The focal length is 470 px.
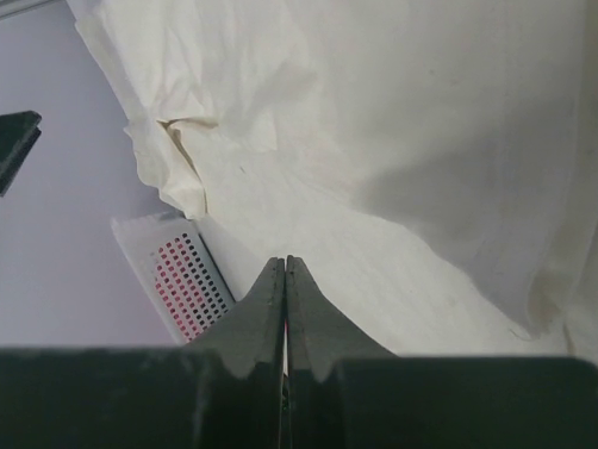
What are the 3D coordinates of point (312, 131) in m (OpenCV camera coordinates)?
(0.005, -0.037, 0.186)

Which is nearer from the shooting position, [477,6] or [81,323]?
[477,6]

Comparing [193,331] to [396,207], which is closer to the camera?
[396,207]

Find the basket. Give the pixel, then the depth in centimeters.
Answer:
[176,276], 66.5 centimeters

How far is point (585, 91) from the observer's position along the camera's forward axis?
0.086 meters

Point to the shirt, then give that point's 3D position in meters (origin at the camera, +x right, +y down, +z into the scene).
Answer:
[409,74], at (0.029, -0.040, 0.124)

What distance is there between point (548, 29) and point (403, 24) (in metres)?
0.040

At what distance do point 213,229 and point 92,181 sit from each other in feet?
1.339

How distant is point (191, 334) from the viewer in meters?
0.673

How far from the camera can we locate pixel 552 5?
0.083 meters

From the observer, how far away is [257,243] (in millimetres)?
382

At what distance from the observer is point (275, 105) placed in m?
0.203

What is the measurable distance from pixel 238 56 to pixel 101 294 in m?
0.759

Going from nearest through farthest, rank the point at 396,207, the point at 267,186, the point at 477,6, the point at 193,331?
1. the point at 477,6
2. the point at 396,207
3. the point at 267,186
4. the point at 193,331

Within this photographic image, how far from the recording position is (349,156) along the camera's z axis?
0.172 m

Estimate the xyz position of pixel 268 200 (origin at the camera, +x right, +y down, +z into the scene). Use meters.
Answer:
(-0.019, -0.015, 0.295)

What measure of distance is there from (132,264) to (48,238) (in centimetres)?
29.3

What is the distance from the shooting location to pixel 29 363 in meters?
0.033

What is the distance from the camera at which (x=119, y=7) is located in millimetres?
360
